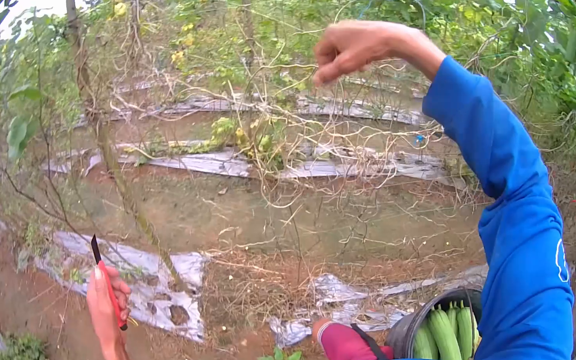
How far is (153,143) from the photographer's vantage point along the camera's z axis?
2206 millimetres

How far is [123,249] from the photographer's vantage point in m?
1.490

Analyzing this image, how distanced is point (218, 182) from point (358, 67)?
2.055 meters

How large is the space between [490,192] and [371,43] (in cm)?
23.3

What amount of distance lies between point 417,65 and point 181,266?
1.595 meters

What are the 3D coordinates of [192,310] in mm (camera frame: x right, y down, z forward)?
(-579, 766, 1202)

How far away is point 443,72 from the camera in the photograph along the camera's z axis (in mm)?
205

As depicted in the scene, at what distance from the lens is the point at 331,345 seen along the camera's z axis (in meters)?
0.601

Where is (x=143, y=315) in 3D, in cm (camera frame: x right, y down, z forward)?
(-90.8, 81.7, 112.1)

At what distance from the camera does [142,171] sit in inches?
85.58

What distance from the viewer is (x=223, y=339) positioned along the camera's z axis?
3.695 ft

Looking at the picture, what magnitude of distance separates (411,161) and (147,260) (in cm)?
274.6

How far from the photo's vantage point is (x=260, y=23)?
1551mm

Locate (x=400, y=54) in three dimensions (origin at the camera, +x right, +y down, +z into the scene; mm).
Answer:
(129, -149, 229)

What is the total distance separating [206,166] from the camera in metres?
2.284

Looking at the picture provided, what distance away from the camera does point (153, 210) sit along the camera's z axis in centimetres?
192.0

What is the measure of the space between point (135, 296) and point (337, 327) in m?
1.260
